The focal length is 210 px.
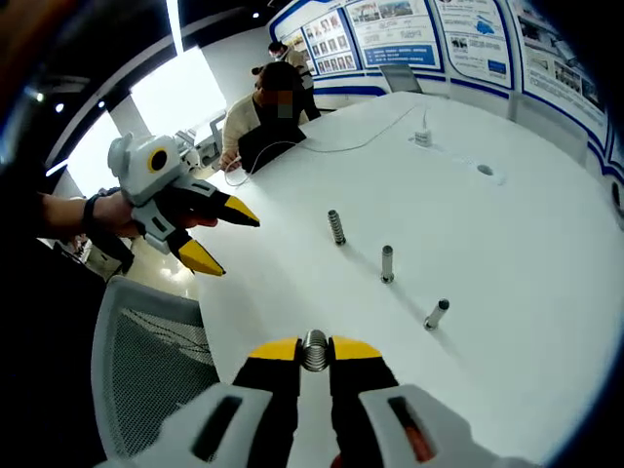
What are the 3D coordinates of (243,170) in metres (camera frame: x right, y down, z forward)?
(-0.233, -0.229, 0.602)

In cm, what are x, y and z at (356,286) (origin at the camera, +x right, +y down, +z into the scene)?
(4.9, 5.5, 24.5)

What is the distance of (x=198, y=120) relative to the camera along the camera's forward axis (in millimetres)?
3025

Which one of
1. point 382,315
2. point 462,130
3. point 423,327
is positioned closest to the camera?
point 423,327

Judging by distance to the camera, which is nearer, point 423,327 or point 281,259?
point 423,327

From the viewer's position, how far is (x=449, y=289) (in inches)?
7.93

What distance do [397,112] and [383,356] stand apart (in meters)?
0.762

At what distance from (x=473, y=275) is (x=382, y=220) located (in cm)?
15.7

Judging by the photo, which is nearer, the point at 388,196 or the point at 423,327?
the point at 423,327

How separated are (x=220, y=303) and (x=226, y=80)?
4.470m

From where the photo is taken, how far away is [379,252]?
0.873ft

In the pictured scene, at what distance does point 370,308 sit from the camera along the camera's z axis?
0.221 metres

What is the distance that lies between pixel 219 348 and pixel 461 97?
2.428 metres

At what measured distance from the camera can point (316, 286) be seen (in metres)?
0.261

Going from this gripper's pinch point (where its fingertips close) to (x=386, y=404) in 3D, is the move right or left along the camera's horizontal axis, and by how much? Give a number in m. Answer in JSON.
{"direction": "right", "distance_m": 0.018}

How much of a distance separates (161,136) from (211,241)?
28.2 cm

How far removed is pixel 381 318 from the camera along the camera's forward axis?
20.9cm

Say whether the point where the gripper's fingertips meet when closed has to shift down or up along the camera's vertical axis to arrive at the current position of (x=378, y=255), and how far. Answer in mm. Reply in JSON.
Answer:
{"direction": "up", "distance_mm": 43}

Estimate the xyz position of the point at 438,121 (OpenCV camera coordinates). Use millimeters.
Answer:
(396, -390, 495)

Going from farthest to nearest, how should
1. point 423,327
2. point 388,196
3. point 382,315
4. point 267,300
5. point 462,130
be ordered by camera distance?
1. point 462,130
2. point 388,196
3. point 267,300
4. point 382,315
5. point 423,327

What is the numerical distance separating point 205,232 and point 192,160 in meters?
3.959

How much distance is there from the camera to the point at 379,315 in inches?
8.34

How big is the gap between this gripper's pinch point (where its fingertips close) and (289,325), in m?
0.123

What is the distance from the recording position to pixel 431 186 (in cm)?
31.6

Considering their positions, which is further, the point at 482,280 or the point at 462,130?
the point at 462,130

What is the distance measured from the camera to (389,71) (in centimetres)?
126.5

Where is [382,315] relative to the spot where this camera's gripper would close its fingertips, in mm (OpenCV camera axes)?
(71, 21, 86)
